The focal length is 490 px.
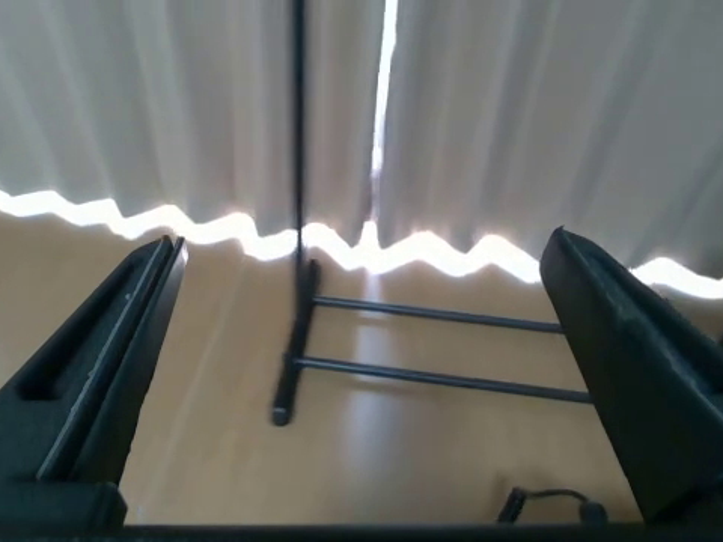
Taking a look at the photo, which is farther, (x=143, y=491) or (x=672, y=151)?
(x=672, y=151)

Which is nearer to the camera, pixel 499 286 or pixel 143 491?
pixel 143 491

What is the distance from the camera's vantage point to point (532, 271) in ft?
3.812

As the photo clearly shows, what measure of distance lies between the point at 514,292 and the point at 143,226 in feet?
2.969

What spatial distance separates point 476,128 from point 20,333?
100.0 cm

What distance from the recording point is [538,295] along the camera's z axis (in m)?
1.122

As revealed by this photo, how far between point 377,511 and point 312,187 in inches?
26.87

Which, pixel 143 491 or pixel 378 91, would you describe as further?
pixel 378 91

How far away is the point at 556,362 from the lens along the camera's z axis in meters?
0.982

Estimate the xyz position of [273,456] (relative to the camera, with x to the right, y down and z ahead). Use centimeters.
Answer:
(-14.5, 30.3, 78.3)

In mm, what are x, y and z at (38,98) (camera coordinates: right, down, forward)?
(-694, -371, 988)

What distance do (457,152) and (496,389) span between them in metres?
0.474

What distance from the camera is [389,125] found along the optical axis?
1003 mm

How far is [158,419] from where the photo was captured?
822 millimetres

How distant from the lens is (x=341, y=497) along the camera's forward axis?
742 millimetres

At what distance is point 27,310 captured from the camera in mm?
968

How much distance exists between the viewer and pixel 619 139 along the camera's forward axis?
0.942 metres

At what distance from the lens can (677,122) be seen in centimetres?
90.7

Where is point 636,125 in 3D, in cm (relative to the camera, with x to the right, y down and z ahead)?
(49.6, -26.5, 92.2)

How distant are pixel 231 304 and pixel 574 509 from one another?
723mm

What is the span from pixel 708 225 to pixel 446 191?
51.3cm
